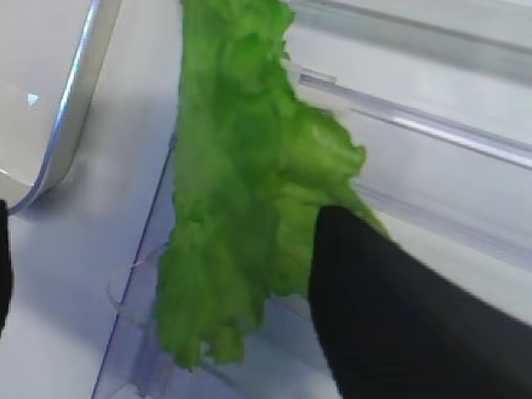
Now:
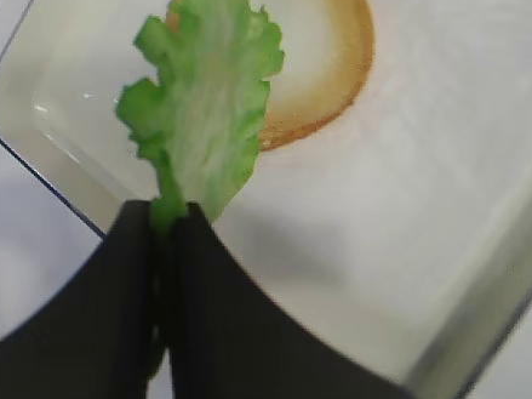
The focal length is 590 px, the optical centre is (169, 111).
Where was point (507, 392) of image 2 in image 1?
[126, 133]
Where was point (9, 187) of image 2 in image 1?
out of view
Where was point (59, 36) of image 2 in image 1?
out of view
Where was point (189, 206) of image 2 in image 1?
on the gripper
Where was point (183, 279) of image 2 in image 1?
on the gripper
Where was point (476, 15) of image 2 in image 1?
out of view
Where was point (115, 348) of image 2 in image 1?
on the gripper
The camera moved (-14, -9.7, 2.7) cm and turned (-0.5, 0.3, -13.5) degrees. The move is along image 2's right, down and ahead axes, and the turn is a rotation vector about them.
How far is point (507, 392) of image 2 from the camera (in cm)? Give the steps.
Match in image 1: (126, 133)
Lens distortion: small
With the camera's turn undone = (126, 133) rotated by (0.5, -0.3, 13.5) degrees = (120, 117)
Parallax in x = 120 - 507 = -387 px
Pixels from centre = 120 - 169 = -49 px
Depth = (focal length * move right - pixels from centre * move ahead) / parallax = (590 * (-14) - (-49) * 2.7) / (-387) = (-8260 - (-132.3)) / (-387) = -8127.7 / (-387) = 21.0 cm
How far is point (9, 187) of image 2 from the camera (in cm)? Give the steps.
Match in image 1: out of view, so can't triangulate
Estimated depth: about 33.5 cm
